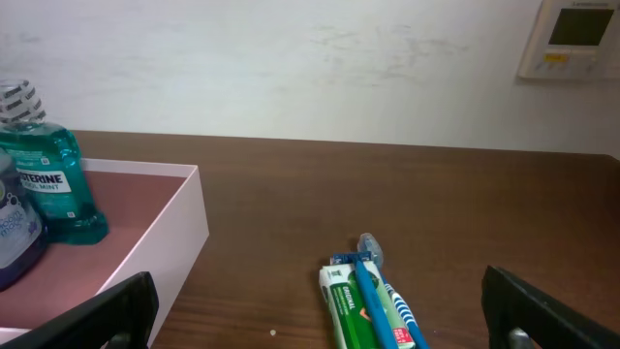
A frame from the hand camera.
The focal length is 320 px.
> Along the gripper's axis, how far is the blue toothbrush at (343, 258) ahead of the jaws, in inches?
roughly 6.8 inches
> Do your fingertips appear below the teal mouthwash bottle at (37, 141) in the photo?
yes
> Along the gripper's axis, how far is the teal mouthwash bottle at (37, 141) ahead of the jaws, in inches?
roughly 7.7 inches
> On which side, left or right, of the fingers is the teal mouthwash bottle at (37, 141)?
left
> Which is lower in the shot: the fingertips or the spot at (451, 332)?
the spot at (451, 332)
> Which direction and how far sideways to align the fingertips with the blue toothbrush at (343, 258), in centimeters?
right by 3.4 centimeters
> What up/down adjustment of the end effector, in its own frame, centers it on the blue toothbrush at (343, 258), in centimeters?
down by 13.1 centimeters
